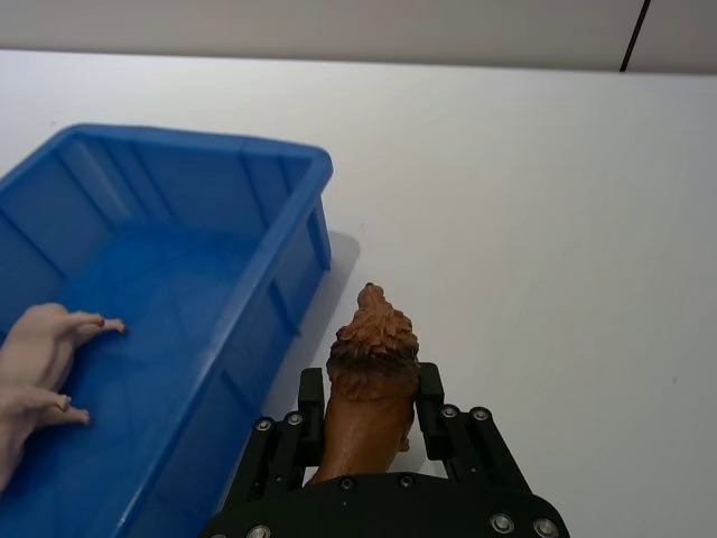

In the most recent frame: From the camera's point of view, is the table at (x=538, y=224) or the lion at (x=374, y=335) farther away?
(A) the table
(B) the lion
(A)
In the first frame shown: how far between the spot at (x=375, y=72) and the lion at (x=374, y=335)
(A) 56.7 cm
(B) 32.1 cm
(B)
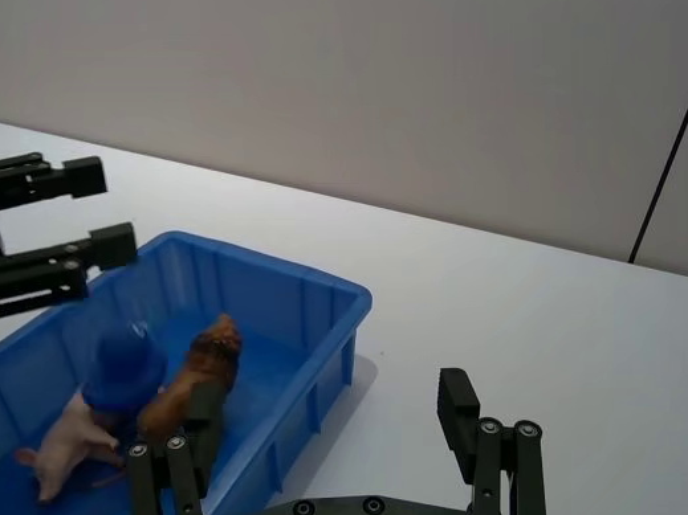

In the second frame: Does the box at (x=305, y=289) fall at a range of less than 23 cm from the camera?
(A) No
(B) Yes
(A)
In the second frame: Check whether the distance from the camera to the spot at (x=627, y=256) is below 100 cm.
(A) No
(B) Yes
(B)
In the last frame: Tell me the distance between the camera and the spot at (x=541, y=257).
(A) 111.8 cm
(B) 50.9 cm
(B)
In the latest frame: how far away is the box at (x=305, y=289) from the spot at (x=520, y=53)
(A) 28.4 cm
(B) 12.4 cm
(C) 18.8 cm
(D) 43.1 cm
(A)
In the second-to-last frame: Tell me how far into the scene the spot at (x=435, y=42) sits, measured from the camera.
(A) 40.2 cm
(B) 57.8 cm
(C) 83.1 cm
(A)
